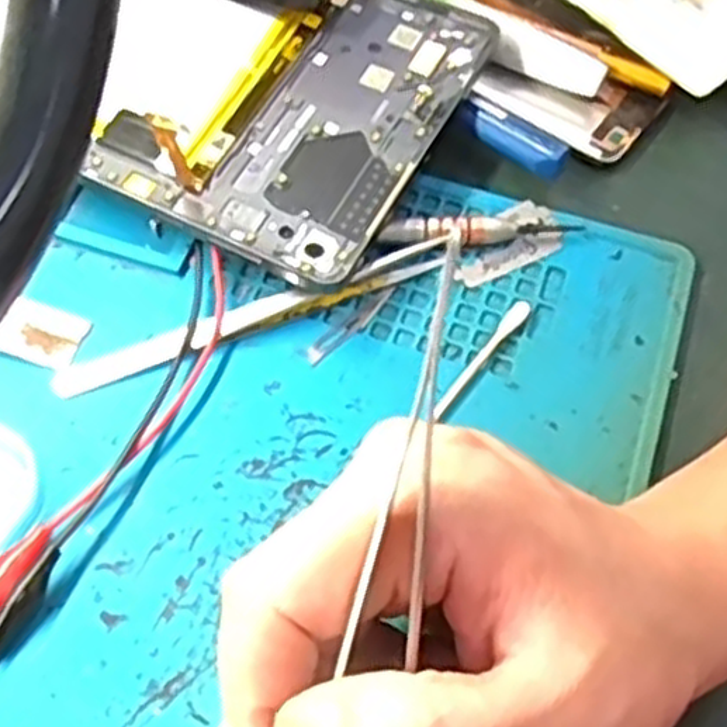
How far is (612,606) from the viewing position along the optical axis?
0.18 metres

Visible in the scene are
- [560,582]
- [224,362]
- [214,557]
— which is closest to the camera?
[560,582]

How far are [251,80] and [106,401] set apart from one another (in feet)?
0.42

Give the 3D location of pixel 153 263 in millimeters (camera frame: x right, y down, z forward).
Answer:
(-70, -33, 321)

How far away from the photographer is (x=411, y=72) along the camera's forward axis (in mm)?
350

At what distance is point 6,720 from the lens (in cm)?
24.5

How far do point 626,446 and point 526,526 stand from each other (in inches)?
4.98

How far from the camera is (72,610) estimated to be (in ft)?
0.85

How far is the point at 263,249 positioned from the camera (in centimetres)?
31.0

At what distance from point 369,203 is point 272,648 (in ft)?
0.59

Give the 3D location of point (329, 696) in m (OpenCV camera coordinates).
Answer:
(-0.006, 0.061, 0.172)

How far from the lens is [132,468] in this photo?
28.2 cm

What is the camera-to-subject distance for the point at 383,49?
0.36 m

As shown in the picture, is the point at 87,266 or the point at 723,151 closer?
the point at 87,266

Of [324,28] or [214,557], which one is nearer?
[214,557]

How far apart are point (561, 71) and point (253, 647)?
262mm

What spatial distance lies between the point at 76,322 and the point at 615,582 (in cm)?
19.3

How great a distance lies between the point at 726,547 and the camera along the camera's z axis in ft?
0.73

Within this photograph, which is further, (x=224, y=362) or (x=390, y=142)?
(x=390, y=142)

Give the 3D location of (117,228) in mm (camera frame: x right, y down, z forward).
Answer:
(-83, -45, 326)

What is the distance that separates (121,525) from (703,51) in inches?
10.31

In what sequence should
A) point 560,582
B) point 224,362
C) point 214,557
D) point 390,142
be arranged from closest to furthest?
point 560,582 → point 214,557 → point 224,362 → point 390,142

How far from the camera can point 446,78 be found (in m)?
0.35
